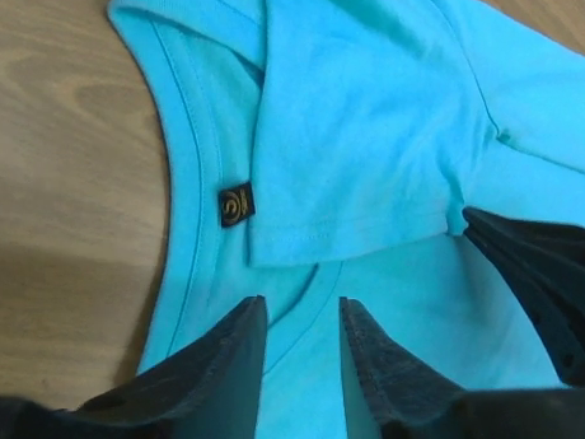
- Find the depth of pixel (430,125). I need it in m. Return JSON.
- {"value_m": 0.284}
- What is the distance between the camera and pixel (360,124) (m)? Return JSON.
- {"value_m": 0.256}
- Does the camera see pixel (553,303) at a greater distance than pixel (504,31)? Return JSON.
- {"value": false}
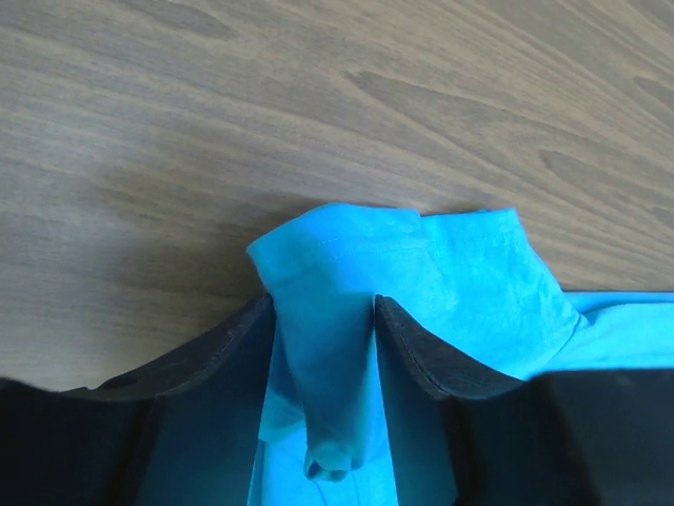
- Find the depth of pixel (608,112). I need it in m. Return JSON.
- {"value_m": 0.249}
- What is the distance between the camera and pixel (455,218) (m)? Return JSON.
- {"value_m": 0.200}
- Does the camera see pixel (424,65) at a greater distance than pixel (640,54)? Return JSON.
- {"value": false}
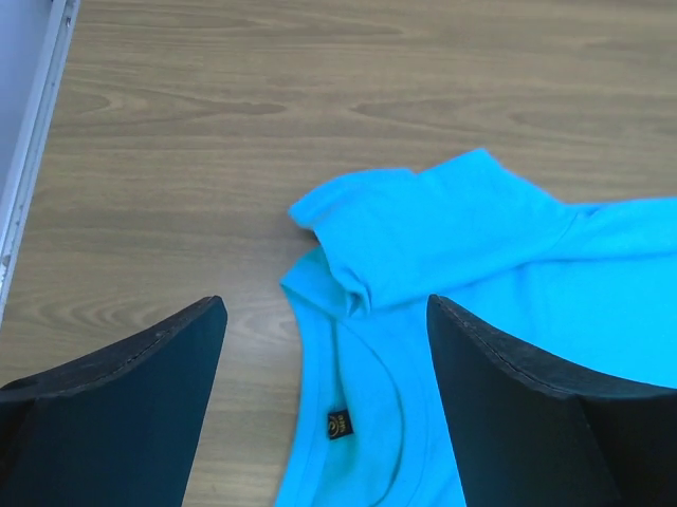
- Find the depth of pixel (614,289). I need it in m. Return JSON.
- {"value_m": 0.285}
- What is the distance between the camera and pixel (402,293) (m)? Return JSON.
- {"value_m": 0.246}
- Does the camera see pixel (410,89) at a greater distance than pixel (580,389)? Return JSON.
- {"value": true}
